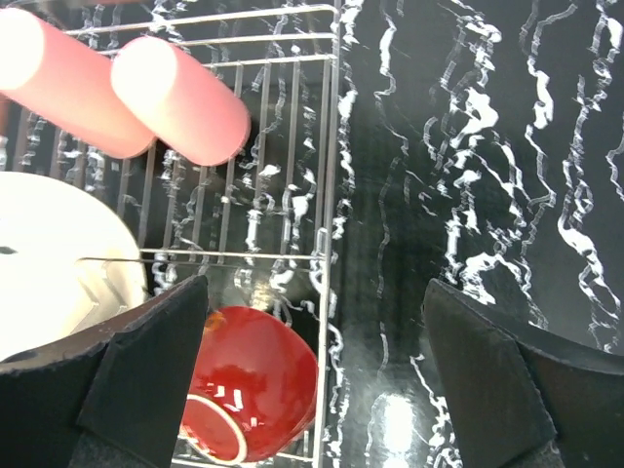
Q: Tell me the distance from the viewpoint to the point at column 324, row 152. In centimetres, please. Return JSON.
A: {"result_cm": 38}
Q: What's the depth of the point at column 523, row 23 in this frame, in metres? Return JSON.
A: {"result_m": 0.35}
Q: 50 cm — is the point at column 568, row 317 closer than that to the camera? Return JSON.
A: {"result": true}
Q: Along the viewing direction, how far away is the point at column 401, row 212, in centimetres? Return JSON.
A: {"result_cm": 35}
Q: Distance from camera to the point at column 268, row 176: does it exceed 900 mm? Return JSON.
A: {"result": false}
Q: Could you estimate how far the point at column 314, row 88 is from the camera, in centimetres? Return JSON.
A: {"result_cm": 39}
